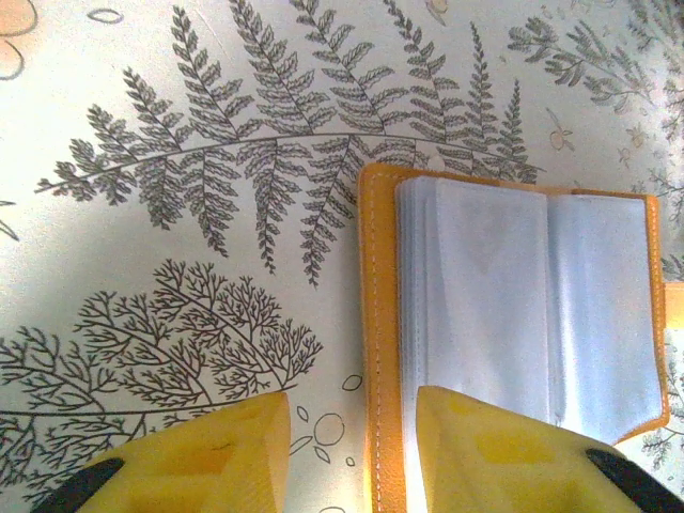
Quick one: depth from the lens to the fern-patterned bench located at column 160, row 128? The camera sees the fern-patterned bench located at column 160, row 128 at a depth of 9.8 centimetres.
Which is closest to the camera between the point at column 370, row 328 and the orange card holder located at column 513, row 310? Of the point at column 370, row 328 and the orange card holder located at column 513, row 310, the shallower in depth is the point at column 370, row 328.
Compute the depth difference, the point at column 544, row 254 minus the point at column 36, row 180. The extra depth of the point at column 544, row 254 over the point at column 36, row 180 is 6.0 centimetres.
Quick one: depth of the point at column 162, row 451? The distance from the camera to the point at column 162, row 451 is 6.7 centimetres.
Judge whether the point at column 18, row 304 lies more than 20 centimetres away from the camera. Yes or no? No
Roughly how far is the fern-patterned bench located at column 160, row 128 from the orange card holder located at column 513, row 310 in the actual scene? The actual distance between the fern-patterned bench located at column 160, row 128 and the orange card holder located at column 513, row 310 is close to 11.6 centimetres.
